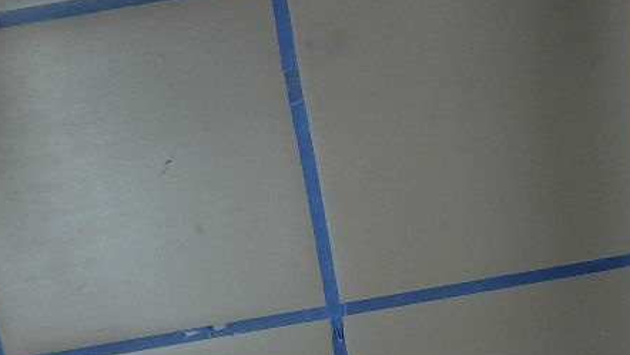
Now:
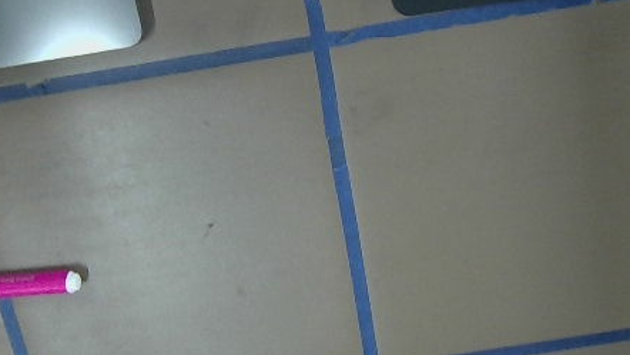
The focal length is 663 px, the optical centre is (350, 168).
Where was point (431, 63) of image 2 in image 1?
out of view
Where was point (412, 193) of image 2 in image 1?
[369, 127]
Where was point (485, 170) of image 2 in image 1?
[440, 103]
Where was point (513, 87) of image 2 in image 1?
[466, 19]
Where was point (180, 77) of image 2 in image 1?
[135, 10]
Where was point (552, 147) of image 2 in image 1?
[505, 79]
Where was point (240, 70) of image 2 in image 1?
[195, 2]
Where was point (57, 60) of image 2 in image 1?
out of view
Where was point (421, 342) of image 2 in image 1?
[380, 279]
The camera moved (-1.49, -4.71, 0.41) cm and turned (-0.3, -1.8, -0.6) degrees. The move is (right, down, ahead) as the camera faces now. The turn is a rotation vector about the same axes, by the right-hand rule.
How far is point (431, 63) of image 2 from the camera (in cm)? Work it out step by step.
In image 1: out of view, so can't triangulate
Estimated depth ≈ 42.7 cm
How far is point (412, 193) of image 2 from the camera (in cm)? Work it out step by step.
In image 1: (369, 127)
Lens distortion: small
With the camera's turn undone = (369, 127) rotated by (0.3, 1.8, 0.6) degrees = (390, 124)
Disparity in y = 124 - 193 = -69 px
Pixels from centre = 124 - 168 = -44 px
Depth = (focal length × move down - pixels from centre × move ahead) / disparity = (663 × (-4.71) - (-44) × 0.41) / (-69) = (-3122.73 - (-18.04)) / (-69) = -3104.69 / (-69) = 45.0 cm
